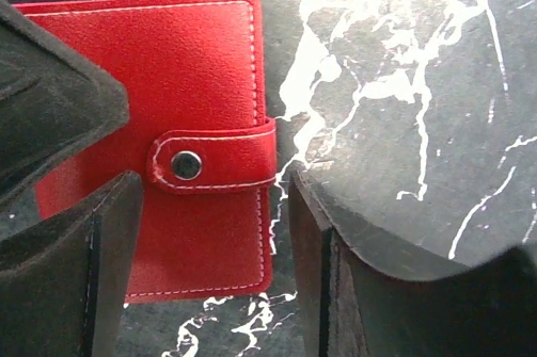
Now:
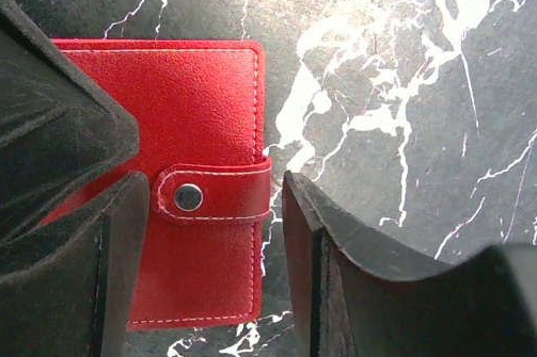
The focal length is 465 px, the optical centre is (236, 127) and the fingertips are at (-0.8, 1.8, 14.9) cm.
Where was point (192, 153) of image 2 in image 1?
[188, 119]
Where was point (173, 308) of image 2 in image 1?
[179, 280]
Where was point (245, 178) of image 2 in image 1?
[246, 142]
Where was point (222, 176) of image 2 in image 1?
[221, 141]
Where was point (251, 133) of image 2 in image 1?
[251, 93]
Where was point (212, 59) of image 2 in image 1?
[203, 14]
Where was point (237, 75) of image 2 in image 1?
[231, 30]
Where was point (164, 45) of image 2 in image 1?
[149, 1]
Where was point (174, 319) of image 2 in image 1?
[182, 290]
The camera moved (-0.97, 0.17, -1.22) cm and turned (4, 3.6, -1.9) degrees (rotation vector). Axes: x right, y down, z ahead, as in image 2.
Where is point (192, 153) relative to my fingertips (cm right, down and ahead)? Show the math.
Same point in image 1: (188, 119)
Lens distortion: small
Without the rotation = (188, 119) rotated by (-4, -3.6, 1.9) degrees = (158, 149)
Parallax in x = 158 - 192 = -34 px
Pixels from centre = 158 - 236 = -78 px
Depth = (focal length × move right - pixels from centre × move ahead) / parallax = (465 × (-0.97) - (-78) × (-1.22)) / (-34) = (-451.05 - 95.16) / (-34) = -546.21 / (-34) = 16.1 cm
Right of the camera = (x - centre x) × depth / focal length = (192 - 236) × 16.1 / 465 = -1.5 cm
Down from the camera = (y - centre y) × depth / focal length = (153 - 127) × 16.1 / 465 = 0.9 cm
Offset = (right, down, depth) - fingertips = (-1.5, 0.9, 16.1) - (-0.8, 1.8, 14.9) = (-0.7, -0.9, 1.2) cm
Between the fingers? maybe
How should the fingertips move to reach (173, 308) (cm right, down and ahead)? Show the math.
Same point in image 1: (179, 280)
Lens distortion: small
Without the rotation = (179, 280) rotated by (-4, -3.6, 1.9) degrees = (141, 316)
Parallax in x = 141 - 173 = -32 px
Pixels from centre = 141 - 236 = -95 px
Depth = (focal length × move right - pixels from centre × move ahead) / parallax = (465 × (-0.97) - (-95) × (-1.22)) / (-32) = (-451.05 - 115.9) / (-32) = -566.95 / (-32) = 17.7 cm
Right of the camera = (x - centre x) × depth / focal length = (173 - 236) × 17.7 / 465 = -2.4 cm
Down from the camera = (y - centre y) × depth / focal length = (308 - 127) × 17.7 / 465 = 6.9 cm
Offset = (right, down, depth) - fingertips = (-2.4, 6.9, 17.7) - (-0.8, 1.8, 14.9) = (-1.6, 5.1, 2.8) cm
Between the fingers? no
